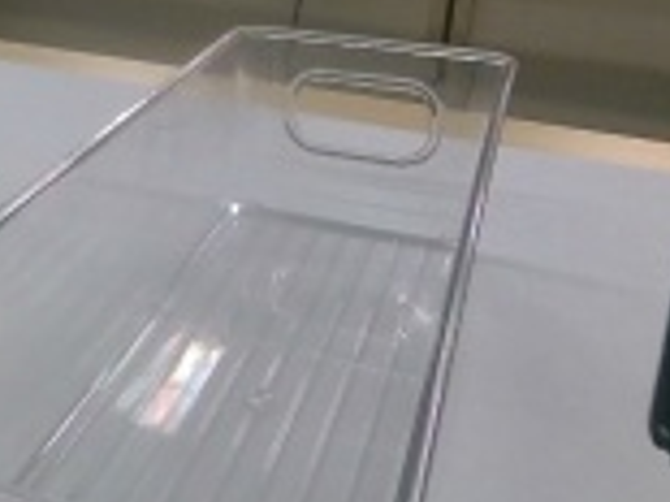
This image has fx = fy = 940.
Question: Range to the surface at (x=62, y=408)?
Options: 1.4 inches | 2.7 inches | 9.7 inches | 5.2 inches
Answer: 9.7 inches

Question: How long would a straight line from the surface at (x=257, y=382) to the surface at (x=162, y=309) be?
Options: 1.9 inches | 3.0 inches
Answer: 1.9 inches

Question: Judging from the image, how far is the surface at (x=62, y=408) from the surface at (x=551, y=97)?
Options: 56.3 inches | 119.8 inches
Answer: 56.3 inches

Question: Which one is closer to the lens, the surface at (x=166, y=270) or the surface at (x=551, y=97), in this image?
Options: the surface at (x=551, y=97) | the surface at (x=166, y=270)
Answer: the surface at (x=166, y=270)

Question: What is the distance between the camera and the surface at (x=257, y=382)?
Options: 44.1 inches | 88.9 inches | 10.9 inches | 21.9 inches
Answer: 10.9 inches

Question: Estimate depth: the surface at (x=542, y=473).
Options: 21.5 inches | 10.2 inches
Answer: 10.2 inches

